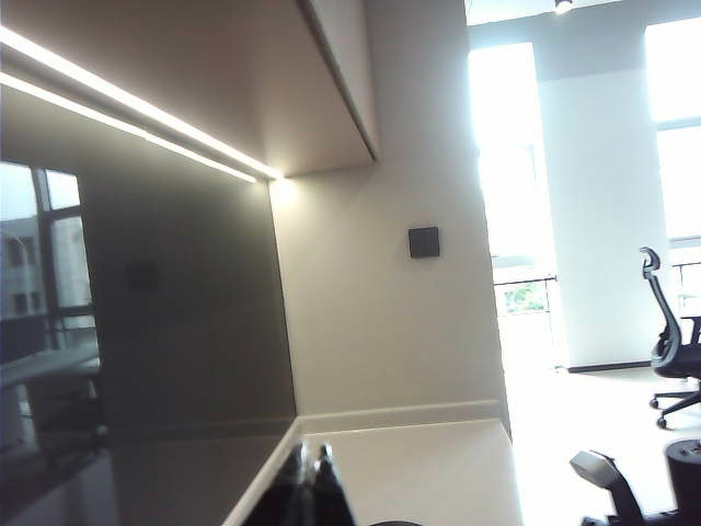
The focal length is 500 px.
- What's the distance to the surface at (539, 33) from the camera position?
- 381.4 centimetres.
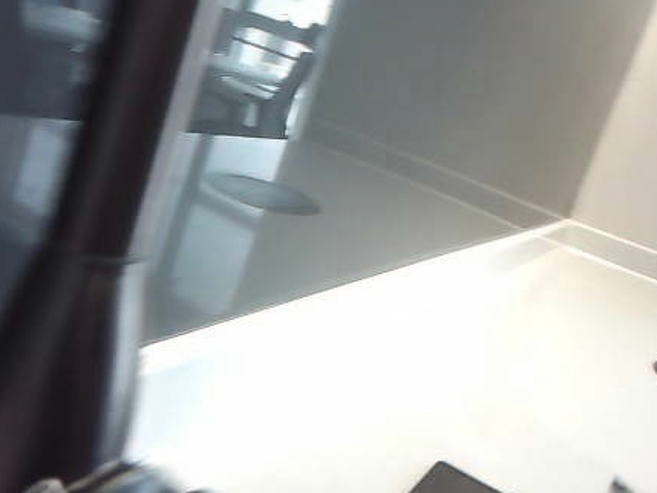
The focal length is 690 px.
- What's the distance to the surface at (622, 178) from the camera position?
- 121.4 centimetres.
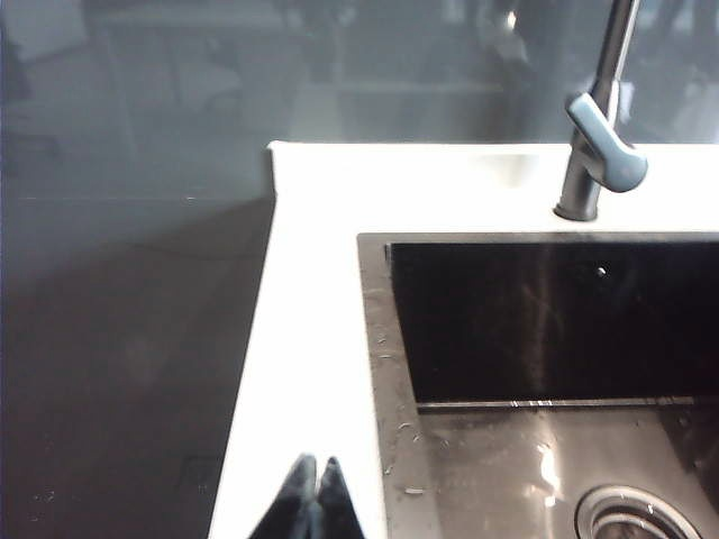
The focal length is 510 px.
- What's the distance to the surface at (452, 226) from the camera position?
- 52.9 centimetres.
